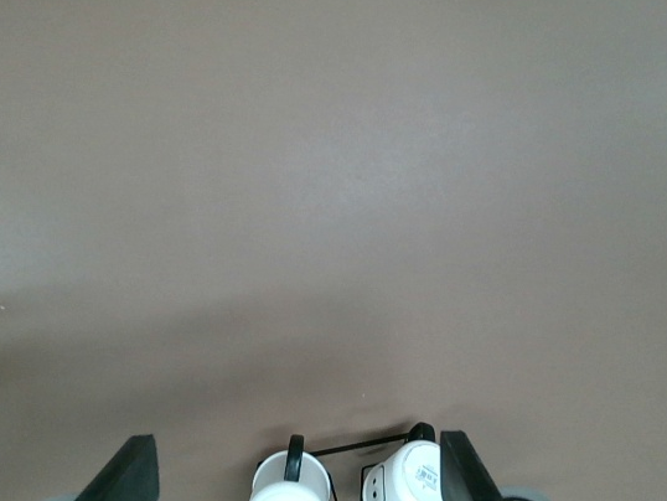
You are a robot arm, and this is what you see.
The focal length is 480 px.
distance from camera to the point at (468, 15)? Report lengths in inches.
approx. 24.0 inches
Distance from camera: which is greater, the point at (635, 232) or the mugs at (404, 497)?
the point at (635, 232)
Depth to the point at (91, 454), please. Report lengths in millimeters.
approx. 625 millimeters
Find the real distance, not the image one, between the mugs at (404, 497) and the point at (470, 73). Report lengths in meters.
approx. 0.509 meters
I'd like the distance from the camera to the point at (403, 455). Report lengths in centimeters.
approx. 51.9 centimeters
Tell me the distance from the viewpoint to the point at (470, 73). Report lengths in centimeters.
approx. 61.4 centimeters
